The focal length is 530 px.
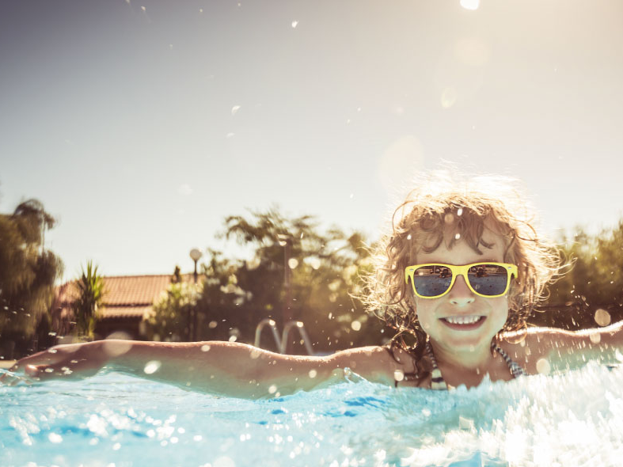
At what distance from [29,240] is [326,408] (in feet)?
68.8

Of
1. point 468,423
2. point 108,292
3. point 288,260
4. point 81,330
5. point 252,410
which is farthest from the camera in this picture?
point 108,292

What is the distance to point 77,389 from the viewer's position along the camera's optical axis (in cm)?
339

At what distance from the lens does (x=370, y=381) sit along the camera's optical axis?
2614mm

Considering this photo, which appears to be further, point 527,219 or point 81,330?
point 81,330

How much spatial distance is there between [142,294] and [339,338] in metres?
18.2

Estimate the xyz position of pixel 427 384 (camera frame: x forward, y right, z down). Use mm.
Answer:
(2602, 585, 762)

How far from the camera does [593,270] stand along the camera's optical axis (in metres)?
12.2

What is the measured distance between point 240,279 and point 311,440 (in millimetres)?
17780

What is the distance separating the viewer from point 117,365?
1.82 meters

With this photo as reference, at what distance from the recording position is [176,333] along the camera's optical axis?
1859 centimetres

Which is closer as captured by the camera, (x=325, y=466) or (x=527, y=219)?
(x=325, y=466)

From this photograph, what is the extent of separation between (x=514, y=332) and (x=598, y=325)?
9.06 m

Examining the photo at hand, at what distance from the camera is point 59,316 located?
21106 millimetres

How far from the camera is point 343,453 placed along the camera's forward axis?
68.3 inches

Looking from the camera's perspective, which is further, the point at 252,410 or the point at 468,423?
the point at 252,410

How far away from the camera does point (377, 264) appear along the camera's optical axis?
131 inches

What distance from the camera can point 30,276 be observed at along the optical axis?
19.3 metres

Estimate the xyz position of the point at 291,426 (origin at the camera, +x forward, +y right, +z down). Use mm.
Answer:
(2186, -78, 798)

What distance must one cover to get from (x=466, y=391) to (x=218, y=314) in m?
16.4

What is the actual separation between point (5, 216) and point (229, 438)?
73.4ft

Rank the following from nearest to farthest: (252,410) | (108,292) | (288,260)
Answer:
(252,410) < (288,260) < (108,292)

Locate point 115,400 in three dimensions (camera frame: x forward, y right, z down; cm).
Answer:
(293, -104, 90)
